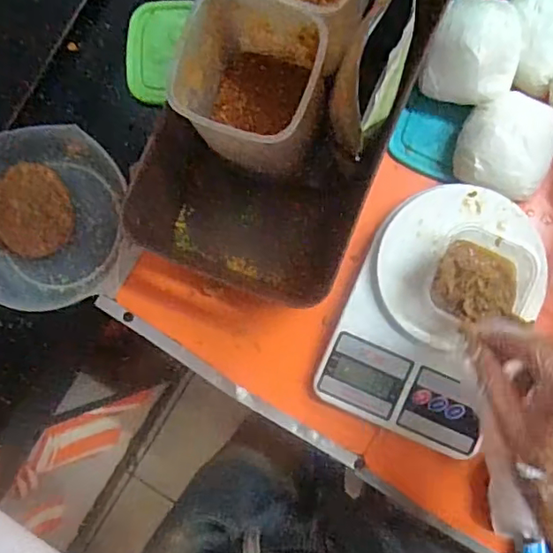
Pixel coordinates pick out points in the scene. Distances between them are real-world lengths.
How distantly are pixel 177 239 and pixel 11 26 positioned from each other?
22.7 cm

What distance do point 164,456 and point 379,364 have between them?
3.245 feet

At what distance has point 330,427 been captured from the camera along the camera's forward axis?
20.24 inches

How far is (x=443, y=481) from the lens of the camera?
0.490 meters

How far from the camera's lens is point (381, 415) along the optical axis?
0.495 metres

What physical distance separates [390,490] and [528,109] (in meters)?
0.346

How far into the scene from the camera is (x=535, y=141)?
47.2 cm

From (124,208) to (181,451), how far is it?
0.963m

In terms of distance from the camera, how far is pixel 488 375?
0.369 meters

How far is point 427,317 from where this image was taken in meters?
0.479

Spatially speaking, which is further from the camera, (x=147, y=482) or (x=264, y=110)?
(x=147, y=482)

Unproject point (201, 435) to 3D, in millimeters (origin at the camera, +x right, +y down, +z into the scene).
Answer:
(-178, 382, 1370)

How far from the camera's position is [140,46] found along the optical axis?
54.0 cm

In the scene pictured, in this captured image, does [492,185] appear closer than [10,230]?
Yes

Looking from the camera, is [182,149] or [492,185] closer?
[492,185]

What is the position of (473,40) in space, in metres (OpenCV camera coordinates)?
(0.155, -0.186, 0.456)

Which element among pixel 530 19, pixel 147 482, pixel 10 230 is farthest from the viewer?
pixel 147 482

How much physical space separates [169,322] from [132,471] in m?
0.923

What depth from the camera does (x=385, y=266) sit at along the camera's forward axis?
1.590 ft

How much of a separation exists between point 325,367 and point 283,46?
0.858ft

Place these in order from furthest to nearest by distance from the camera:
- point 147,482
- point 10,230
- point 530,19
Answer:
point 147,482
point 10,230
point 530,19

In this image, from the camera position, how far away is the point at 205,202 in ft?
1.751

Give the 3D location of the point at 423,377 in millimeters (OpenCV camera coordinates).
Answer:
(126, 87, 485)
